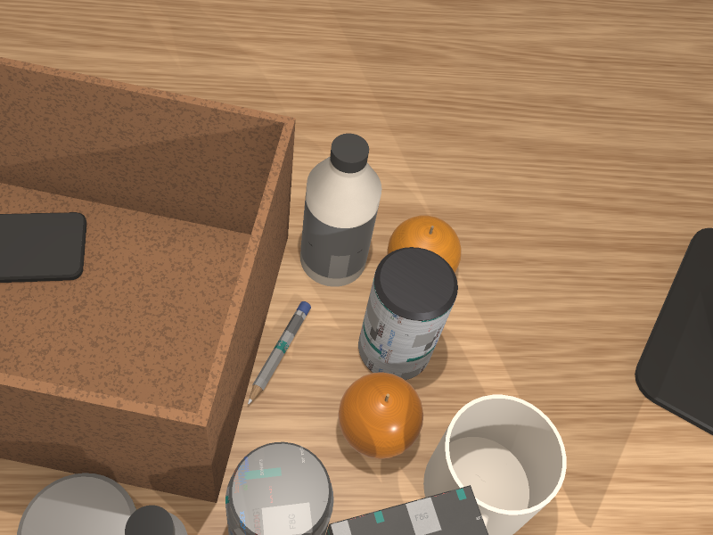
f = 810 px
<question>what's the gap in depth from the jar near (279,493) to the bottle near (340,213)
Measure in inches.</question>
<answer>Relative to the camera, the bottle near (340,213) is deeper than the jar near (279,493) by 4.6 inches.</answer>
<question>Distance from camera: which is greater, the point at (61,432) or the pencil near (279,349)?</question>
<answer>From the camera's viewpoint, the farther of the point at (61,432) and the pencil near (279,349) is the pencil near (279,349).</answer>
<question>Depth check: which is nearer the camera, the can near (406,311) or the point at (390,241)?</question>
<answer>Comparing how far the can near (406,311) and the point at (390,241) are from the camera, the nearer is the can near (406,311).</answer>
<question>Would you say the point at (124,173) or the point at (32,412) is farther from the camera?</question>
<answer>Seen from the camera, of the point at (124,173) and the point at (32,412) the further one is the point at (124,173).</answer>
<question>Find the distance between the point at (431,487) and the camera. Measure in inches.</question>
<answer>The camera is separated from the point at (431,487) by 25.2 inches.</answer>
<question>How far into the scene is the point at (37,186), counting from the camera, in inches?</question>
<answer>Along the camera's viewing axis, the point at (37,186) is 30.3 inches out.</answer>
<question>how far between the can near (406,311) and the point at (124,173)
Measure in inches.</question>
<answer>A string stretched from the can near (406,311) to the point at (124,173) would measure 11.7 inches.</answer>
